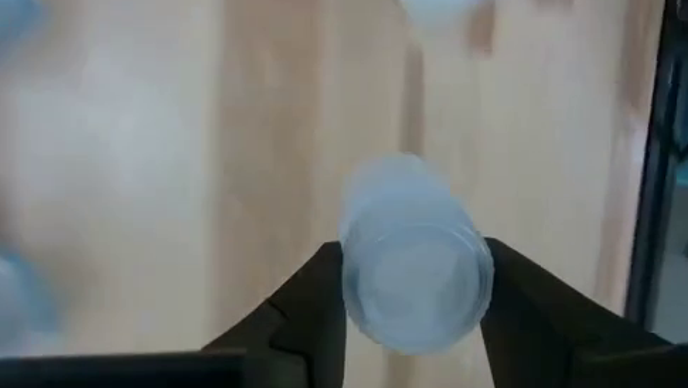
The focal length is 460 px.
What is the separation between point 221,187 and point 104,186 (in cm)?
5.2

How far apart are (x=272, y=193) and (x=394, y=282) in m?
0.142

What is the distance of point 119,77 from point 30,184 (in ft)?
0.204

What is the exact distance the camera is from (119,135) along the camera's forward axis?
0.690 feet

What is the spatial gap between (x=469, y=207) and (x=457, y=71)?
0.231 feet

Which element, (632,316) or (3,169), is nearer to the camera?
(3,169)

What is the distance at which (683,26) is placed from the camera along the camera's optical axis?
23.0cm

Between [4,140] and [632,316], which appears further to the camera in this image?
[632,316]

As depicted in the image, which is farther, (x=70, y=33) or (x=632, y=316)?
(x=632, y=316)

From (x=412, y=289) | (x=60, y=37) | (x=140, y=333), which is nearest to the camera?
(x=412, y=289)

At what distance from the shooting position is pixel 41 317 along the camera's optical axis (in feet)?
0.716

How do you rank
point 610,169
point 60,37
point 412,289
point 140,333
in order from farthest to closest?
point 610,169, point 140,333, point 60,37, point 412,289

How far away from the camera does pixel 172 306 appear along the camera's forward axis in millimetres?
226

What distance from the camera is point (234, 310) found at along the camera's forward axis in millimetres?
231

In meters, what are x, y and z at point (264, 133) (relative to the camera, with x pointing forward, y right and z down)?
(0.219, -0.038, -0.029)

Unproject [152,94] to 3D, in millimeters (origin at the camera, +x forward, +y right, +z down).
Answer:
(210, -86, -45)

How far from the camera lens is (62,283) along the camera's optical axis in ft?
0.713

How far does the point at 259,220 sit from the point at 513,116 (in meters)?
0.140

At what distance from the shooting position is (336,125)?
0.223 m

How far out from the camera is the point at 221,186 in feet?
0.723

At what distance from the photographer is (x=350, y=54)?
21.9 cm

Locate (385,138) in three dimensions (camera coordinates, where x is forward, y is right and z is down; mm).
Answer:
(228, 21, -28)
